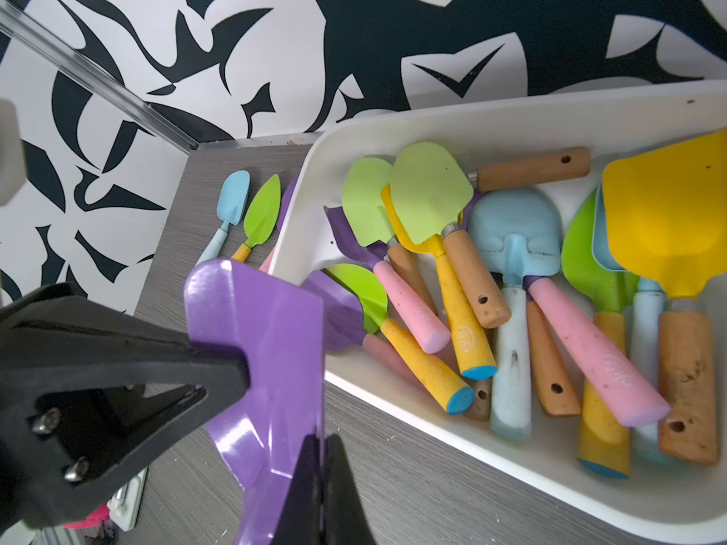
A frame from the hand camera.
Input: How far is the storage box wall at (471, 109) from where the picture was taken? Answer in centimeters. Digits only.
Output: 27.4
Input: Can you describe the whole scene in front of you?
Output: A white plastic box on a grey wood-grain surface holds a jumble of small shovels in yellow, green, blue and purple, with wooden or painted handles. Your black gripper is at the left with a shiny purple shovel, and a few more shovels lie on the surface outside the box. Behind it all are panels with a bold black-and-white pattern.
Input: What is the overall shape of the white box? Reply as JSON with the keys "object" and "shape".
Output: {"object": "white box", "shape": "rectangular with rounded corners"}
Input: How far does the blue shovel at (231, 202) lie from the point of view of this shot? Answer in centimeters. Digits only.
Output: 49.0
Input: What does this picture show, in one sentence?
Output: Your black gripper is holding a purple shovel beside a white plastic box full of small, colourful hand shovels.
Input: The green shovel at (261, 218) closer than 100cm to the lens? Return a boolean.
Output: True
